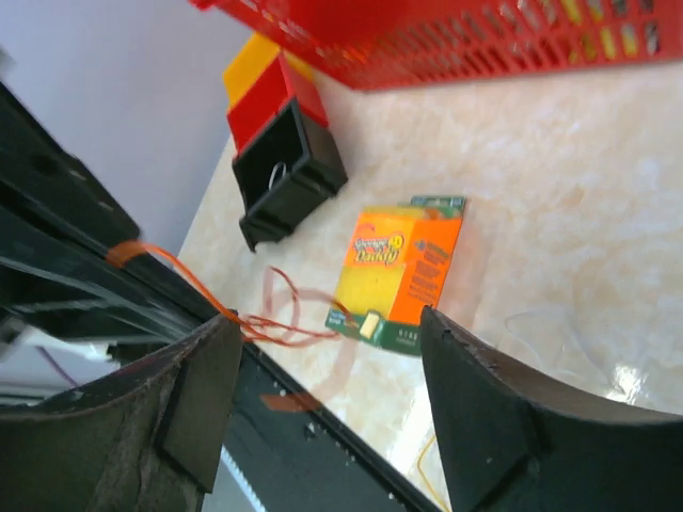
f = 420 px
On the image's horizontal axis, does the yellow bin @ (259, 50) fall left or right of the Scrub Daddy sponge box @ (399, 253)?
left
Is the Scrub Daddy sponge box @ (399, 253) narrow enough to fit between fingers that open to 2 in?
Nope
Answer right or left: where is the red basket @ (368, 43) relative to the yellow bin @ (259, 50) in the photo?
right
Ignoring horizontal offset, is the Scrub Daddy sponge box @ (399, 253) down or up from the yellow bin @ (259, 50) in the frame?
down
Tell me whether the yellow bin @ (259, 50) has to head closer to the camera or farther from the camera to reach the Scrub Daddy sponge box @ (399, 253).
closer
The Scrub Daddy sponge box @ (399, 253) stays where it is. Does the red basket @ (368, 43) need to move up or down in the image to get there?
down
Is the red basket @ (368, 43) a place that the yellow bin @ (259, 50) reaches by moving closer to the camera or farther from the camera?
closer
